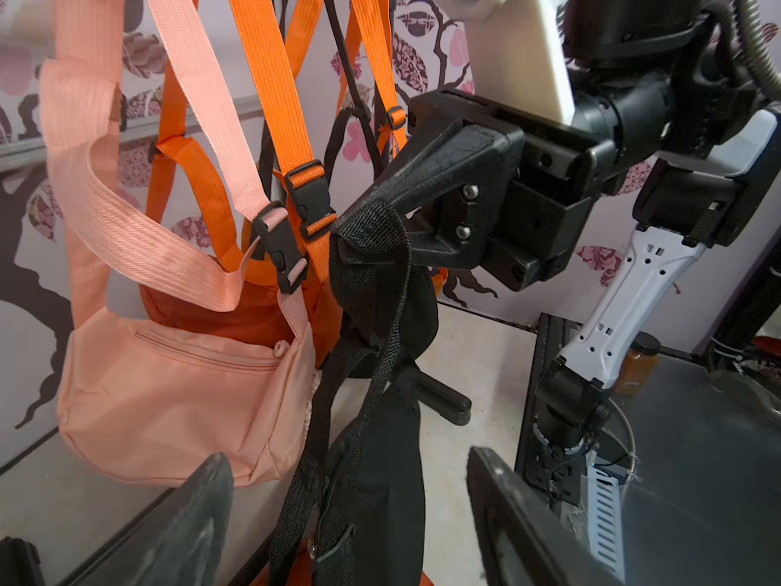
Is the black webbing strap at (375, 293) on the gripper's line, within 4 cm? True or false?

true

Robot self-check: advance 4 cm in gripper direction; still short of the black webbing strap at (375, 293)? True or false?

true

